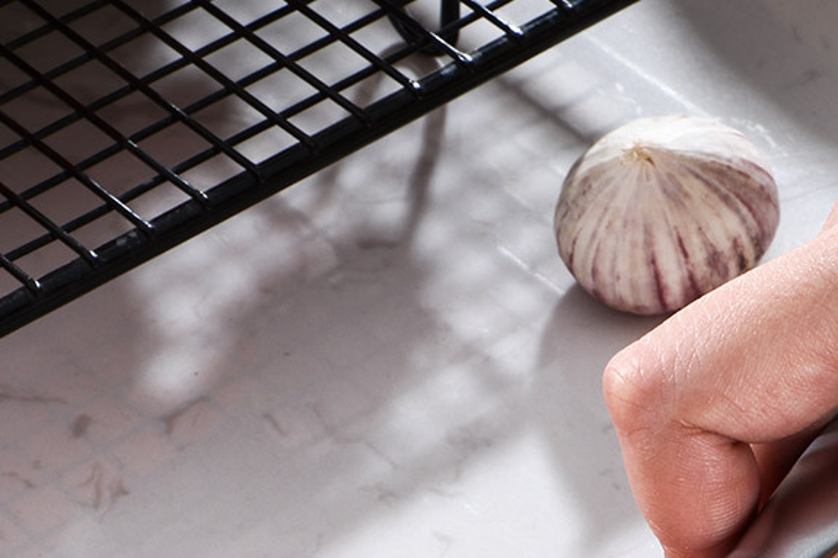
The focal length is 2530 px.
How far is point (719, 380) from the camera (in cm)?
32.2
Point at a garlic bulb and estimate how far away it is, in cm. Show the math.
Pixel: (666, 211)
Edge pixels: (561, 252), (768, 171)
Size in the image = √((768 - 561)² + (252 - 171)²) = 222 px
Real size ≈ 3.9 cm
Depth = focal length · real size / size in the image = 2530 · 3.9 / 222 = 44.4 cm
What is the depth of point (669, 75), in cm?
51.3
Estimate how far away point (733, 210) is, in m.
0.439
